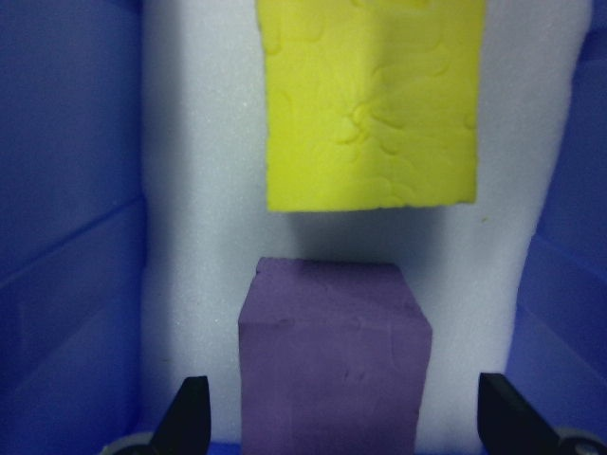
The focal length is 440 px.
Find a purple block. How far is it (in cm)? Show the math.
Location: (332, 360)
Opposite edges: (239, 356), (430, 356)
Size in pixels = 430 − 239 = 191 px
Physical size ≈ 6.2 cm
Distance from the camera = focal length × physical size / size in pixels = 440 × 6.2 / 191 = 14.3 cm
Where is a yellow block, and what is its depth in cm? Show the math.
Location: (370, 105)
Opposite edges: (266, 106), (477, 106)
Size in pixels = 477 − 266 = 211 px
Physical size ≈ 5.7 cm
Distance from the camera = focal length × physical size / size in pixels = 440 × 5.7 / 211 = 11.9 cm
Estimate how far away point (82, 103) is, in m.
0.142
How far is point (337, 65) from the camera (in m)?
0.117
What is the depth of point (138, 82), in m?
0.176
